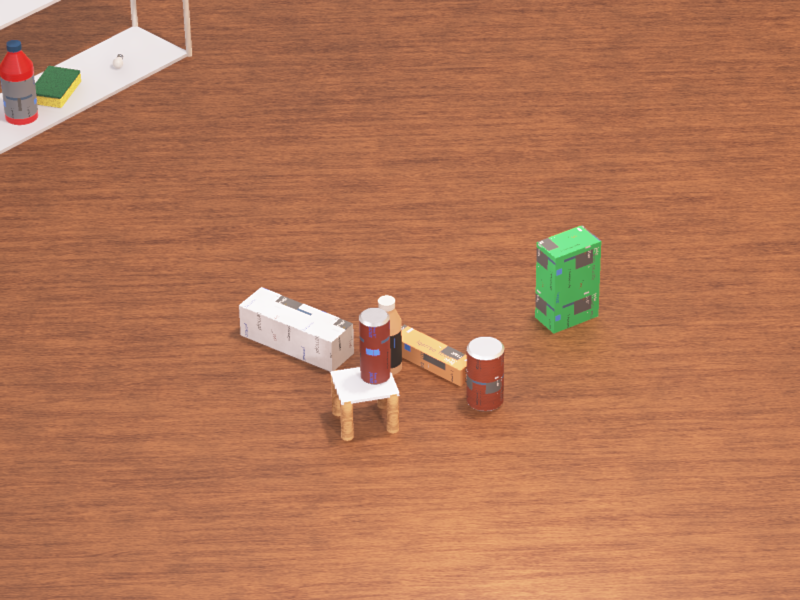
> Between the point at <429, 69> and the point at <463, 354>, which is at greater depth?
From the camera's viewpoint, the farther of the point at <429, 69> and the point at <463, 354> is the point at <429, 69>.
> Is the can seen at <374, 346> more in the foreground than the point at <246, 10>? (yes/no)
yes
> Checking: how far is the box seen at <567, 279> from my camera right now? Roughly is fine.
In camera coordinates, the box seen at <567, 279> has a depth of 16 feet.
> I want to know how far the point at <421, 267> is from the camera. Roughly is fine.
In camera coordinates, the point at <421, 267> has a depth of 17 feet.
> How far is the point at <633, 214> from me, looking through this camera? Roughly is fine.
Looking through the camera, the point at <633, 214> is about 17 feet away.
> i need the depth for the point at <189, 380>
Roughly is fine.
The camera depth at the point at <189, 380> is 16 feet.
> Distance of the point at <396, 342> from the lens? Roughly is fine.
The distance from the camera to the point at <396, 342> is 16 feet.
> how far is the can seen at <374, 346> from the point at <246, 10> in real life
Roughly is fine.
Taking depth into account, the point at <246, 10> and the can seen at <374, 346> are 5 feet apart.
